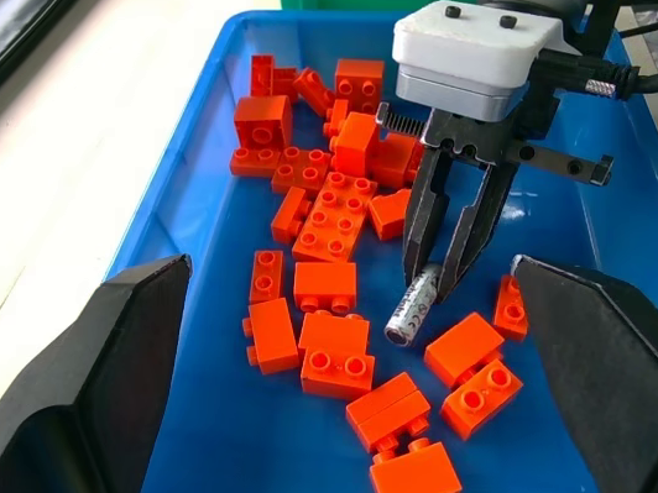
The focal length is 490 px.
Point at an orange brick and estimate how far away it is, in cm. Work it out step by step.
Pixel: (476, 400)
Endpoints: (449, 424), (509, 372)
Size in pixels = sqrt((509 - 449)^2 + (424 - 372)^2) = 79 px
Real size: about 3.2 cm
Distance from the camera = focal length * real size / size in pixels = 490 * 3.2 / 79 = 19.8 cm
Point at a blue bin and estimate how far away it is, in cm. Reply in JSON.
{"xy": [247, 446], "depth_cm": 20.0}
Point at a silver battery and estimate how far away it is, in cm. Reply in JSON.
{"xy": [405, 323], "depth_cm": 21.2}
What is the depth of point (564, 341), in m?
0.080
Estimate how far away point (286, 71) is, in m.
0.311
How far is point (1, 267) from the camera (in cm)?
26.0
